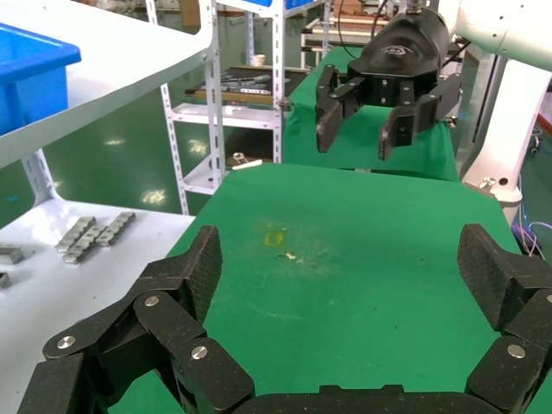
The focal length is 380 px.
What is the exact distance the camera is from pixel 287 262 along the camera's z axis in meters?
0.618

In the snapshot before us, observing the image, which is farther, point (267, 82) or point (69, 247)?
point (267, 82)

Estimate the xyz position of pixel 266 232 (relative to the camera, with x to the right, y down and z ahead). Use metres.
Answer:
(-0.016, 0.047, 0.688)

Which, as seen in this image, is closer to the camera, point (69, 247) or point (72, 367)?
point (72, 367)

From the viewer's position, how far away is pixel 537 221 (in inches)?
90.97

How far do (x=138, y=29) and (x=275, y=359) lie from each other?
60.5 cm

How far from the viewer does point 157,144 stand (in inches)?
125.15

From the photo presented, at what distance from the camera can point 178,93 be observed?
386.5 centimetres

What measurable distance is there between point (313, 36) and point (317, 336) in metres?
2.498

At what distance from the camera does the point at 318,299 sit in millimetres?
548

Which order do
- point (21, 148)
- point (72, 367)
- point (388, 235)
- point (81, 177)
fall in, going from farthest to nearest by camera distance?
point (81, 177) > point (388, 235) > point (21, 148) > point (72, 367)

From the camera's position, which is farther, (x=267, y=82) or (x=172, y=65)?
(x=267, y=82)

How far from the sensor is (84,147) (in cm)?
309.9

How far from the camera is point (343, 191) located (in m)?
0.807

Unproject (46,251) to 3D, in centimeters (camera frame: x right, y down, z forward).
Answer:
(-48.9, 9.6, 84.7)

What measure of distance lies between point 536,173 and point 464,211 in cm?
276.6

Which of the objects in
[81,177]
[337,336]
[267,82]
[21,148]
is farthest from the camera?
[81,177]

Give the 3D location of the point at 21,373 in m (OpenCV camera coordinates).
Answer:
(-0.381, 0.251, 0.598)

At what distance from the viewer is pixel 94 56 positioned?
601 mm

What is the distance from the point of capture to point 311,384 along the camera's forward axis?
0.435 m

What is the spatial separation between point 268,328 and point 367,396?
45.4 cm

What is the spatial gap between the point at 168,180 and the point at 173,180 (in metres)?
0.035

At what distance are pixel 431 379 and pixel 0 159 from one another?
1.638 ft
